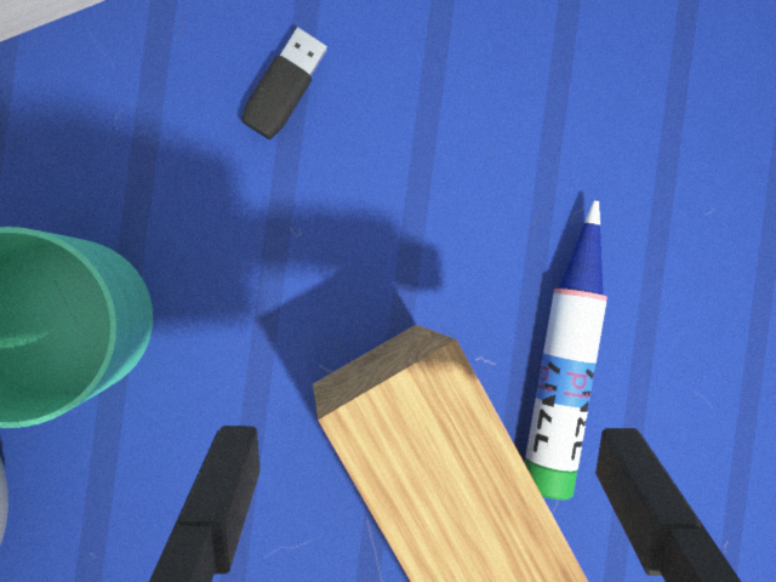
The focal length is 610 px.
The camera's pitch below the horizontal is 82 degrees.
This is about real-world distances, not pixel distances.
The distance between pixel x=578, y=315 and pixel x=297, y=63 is 132 mm.
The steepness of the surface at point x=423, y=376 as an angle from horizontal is 0 degrees.
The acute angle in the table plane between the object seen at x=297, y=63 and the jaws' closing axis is 59 degrees.
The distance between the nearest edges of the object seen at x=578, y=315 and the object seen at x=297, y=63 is 111 mm.
